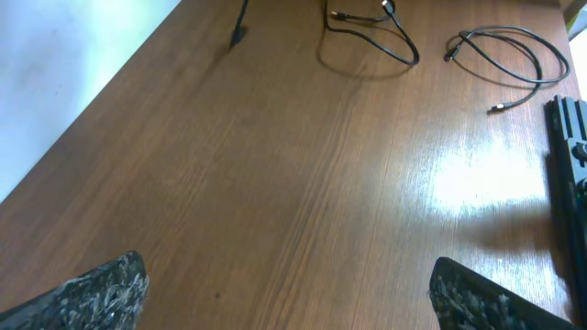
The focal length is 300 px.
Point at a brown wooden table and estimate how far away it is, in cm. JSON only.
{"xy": [274, 183], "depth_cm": 42.7}
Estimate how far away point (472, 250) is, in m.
0.387
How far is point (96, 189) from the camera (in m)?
0.415
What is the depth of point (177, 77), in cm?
52.6
